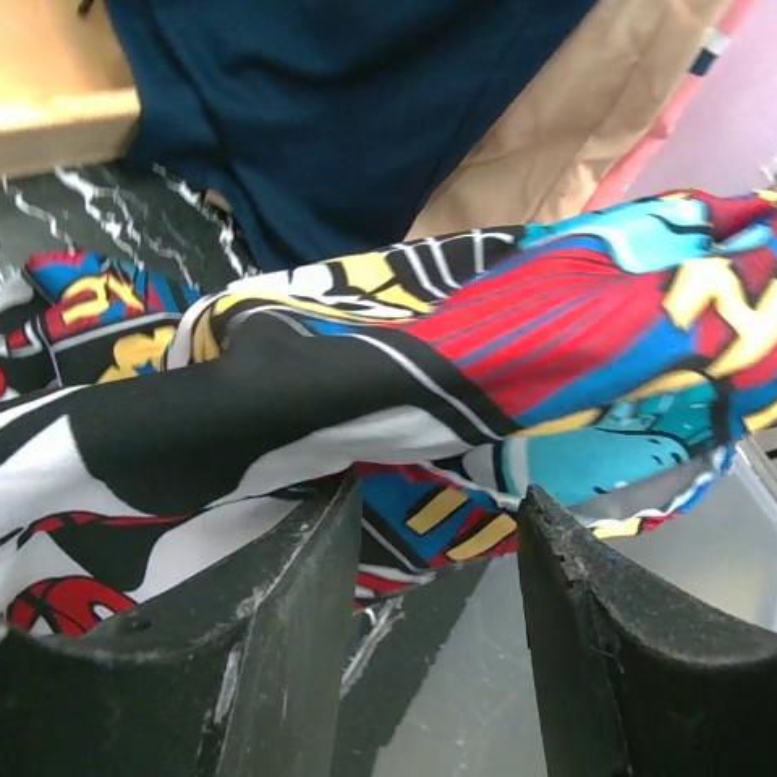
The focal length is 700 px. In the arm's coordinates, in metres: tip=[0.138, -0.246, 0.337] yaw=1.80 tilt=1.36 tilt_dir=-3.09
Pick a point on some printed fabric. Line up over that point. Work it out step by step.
Printed fabric: pixel (564, 355)
Spot straight below the gripper: (386, 495)
Offset right in the image ≈ -0.009 m (measured parallel to the ground, though from here the point appears right of the landing spot)
Offset up in the image ≈ 0.008 m
Image right, in the arm's axes = (cos(yaw), sin(yaw)) = (cos(1.80), sin(1.80)) = (-0.227, 0.974)
Image up, in the arm's axes = (-sin(yaw), cos(yaw)) = (-0.974, -0.227)
Move = offset right × image right + offset up × image up = -0.009 × (-0.227, 0.974) + 0.008 × (-0.974, -0.227) = (-0.006, -0.011) m
New position = tip + move = (0.138, -0.246) + (-0.006, -0.011) = (0.132, -0.257) m
Distance to move = √((-0.006)² + (-0.011)²) = 0.013 m
Lined up before the move (within 0.02 m)? 0.013 < 0.02, so yes
